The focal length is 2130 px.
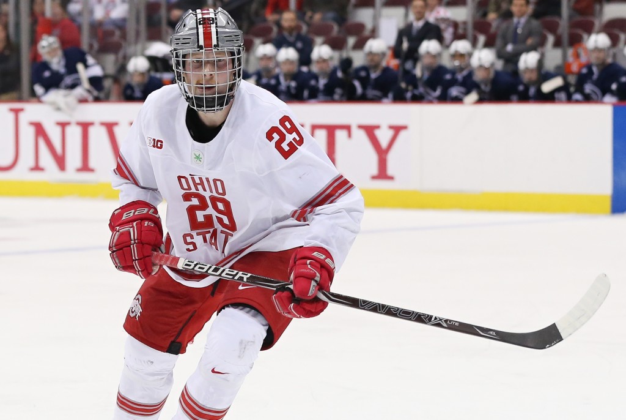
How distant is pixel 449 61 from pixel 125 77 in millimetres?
4371

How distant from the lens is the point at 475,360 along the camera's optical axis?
22.9ft

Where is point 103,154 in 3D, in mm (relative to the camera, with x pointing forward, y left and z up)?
(17953, 1769, 467)

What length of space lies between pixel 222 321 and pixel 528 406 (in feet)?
5.77

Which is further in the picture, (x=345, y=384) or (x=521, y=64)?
(x=521, y=64)

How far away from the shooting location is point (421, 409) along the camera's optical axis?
582 cm

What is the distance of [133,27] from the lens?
2220 cm

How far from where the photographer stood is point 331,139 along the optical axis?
16.7 metres

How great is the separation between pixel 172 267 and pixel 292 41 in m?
15.2

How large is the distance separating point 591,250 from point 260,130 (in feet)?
24.7

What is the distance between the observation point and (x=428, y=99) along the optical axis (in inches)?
728

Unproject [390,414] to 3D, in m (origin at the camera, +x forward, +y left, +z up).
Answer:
(5.72, -0.21, -0.55)

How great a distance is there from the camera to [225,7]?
22.9m

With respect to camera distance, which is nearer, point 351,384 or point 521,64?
point 351,384

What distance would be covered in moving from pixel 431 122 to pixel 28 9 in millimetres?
5301

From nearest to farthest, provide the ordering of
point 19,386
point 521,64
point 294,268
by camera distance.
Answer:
point 294,268, point 19,386, point 521,64

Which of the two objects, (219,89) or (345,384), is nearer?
(219,89)

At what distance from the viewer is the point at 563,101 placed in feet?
53.4

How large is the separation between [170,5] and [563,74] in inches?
255

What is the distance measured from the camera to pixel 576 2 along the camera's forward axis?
19578 millimetres

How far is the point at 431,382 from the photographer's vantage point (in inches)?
251

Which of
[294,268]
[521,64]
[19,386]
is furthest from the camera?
[521,64]

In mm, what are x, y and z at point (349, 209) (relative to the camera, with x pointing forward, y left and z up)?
(4602, -80, 1)
